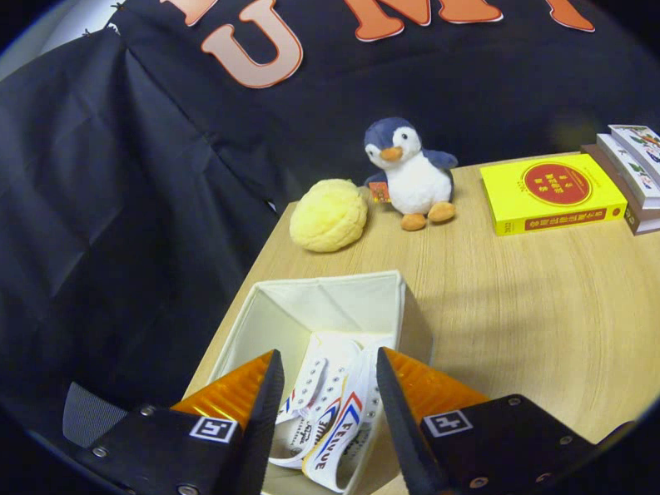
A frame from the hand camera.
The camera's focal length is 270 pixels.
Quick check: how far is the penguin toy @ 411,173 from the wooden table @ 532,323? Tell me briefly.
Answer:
Close to 13.9 in.
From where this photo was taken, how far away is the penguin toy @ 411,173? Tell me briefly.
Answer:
Depth: 18.5 in.
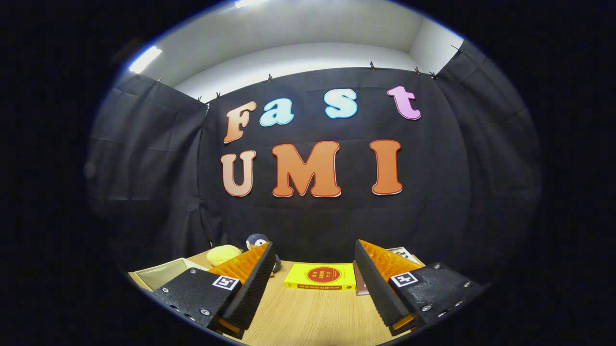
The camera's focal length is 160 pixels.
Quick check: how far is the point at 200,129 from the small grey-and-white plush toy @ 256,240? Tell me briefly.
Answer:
Close to 49.3 in.
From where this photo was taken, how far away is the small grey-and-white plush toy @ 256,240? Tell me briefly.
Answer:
Depth: 23.5 in.
